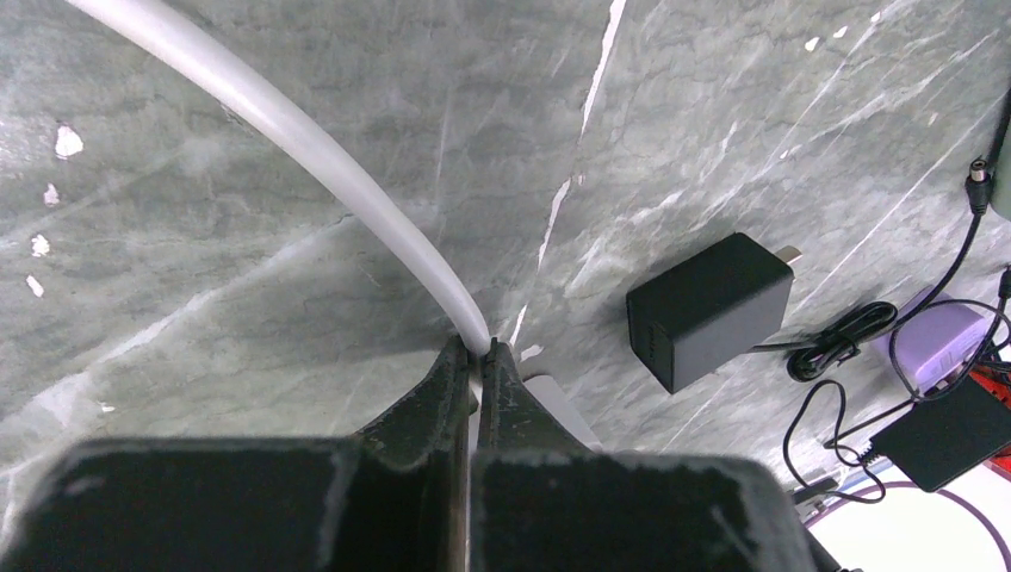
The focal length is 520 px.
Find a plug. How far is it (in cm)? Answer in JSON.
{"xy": [707, 309], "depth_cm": 16.1}
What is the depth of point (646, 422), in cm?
24.7
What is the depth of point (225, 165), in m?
0.095
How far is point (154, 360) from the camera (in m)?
0.113
